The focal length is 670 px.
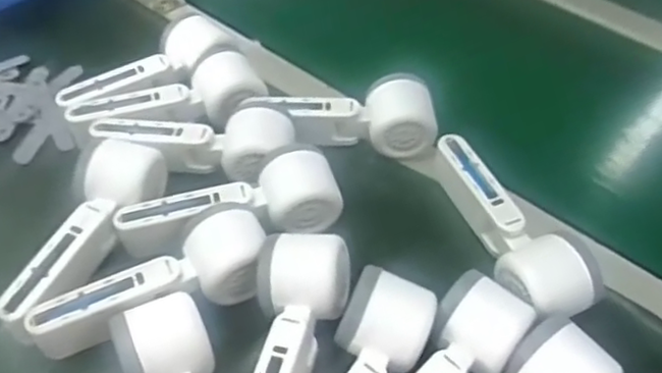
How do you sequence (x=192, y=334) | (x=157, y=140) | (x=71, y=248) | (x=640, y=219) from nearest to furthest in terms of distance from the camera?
1. (x=192, y=334)
2. (x=71, y=248)
3. (x=157, y=140)
4. (x=640, y=219)

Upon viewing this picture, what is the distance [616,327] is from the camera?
0.465 meters

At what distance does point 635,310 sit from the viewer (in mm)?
478

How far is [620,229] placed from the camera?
0.904 metres

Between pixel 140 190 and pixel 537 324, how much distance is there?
0.300 metres

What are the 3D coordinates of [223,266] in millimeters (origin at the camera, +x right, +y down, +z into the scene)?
(-73, 55, 459)

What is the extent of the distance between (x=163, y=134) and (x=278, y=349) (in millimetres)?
222

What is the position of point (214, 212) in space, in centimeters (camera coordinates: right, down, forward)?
(-8.3, 1.8, 47.7)

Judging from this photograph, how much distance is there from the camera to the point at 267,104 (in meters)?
0.561

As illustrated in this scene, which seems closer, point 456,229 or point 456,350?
point 456,350

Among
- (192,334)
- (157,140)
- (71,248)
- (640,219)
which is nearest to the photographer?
(192,334)

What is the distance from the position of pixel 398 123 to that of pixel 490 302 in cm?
18.1

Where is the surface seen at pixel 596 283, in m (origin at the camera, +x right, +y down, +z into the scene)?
(0.178, 0.065, 0.450)

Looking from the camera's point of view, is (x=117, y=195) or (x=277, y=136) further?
(x=277, y=136)

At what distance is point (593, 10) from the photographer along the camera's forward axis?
791 millimetres

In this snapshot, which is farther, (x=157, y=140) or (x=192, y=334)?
(x=157, y=140)

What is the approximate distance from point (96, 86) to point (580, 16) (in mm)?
528

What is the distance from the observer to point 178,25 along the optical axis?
24.43 inches

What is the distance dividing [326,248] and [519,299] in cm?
13.3

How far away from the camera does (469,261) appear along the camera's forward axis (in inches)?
22.33

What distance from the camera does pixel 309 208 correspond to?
0.506 m

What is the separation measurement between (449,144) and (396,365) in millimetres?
191

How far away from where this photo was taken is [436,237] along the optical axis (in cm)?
58.9
